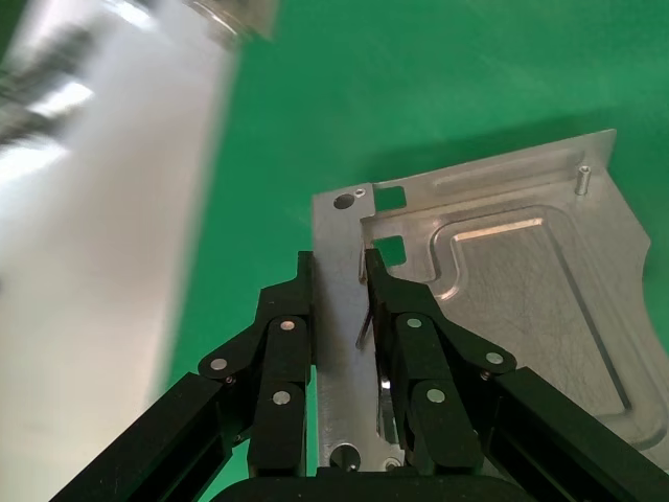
Not the pixel distance, the real one: how far is pixel <596, 176> from pixel <362, 65>?
(A) 0.30 metres (B) 0.15 metres
Answer:
(B) 0.15 metres
Not the pixel distance, the real one: how far is pixel <308, 49> from pixel <664, 237>?
(A) 1.09 metres (B) 0.22 metres (C) 0.64 metres (D) 0.38 metres
Answer:
(B) 0.22 metres
Not the pixel distance, the real one: how far is pixel <235, 271> from pixel <432, 77>?
(A) 0.04 metres (B) 0.08 metres (C) 0.29 metres (D) 0.15 metres
Answer:
(D) 0.15 metres
distance from camera to pixel <596, 176>?
(A) 0.36 metres (B) 0.19 metres
Answer:
(B) 0.19 metres
Which has the lower depth value, pixel <432, 77> or pixel <308, 49>?
(A) pixel <432, 77> (B) pixel <308, 49>
Answer:
(A) pixel <432, 77>
I'd like the distance from the camera to pixel <362, 65>.
(A) 0.19 metres (B) 0.28 metres
Answer:
(B) 0.28 metres
